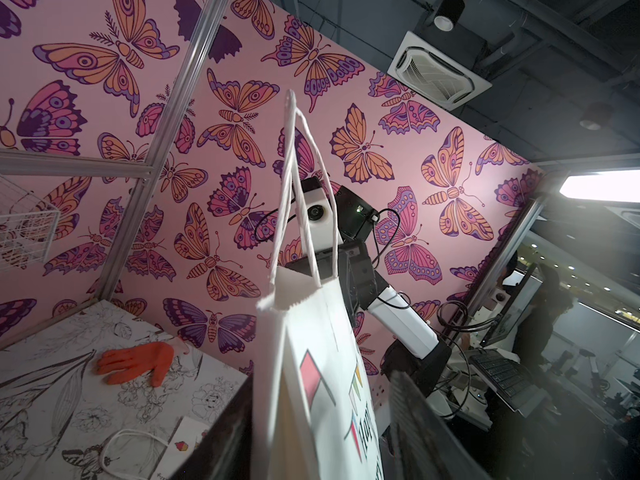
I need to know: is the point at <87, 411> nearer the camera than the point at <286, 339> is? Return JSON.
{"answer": false}
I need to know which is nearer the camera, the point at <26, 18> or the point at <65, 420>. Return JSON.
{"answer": "point at <26, 18>"}
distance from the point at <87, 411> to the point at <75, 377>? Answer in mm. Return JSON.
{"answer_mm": 90}
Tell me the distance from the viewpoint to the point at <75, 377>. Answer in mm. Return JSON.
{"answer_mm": 614}
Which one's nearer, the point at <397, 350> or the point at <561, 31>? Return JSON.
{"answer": "point at <397, 350>"}
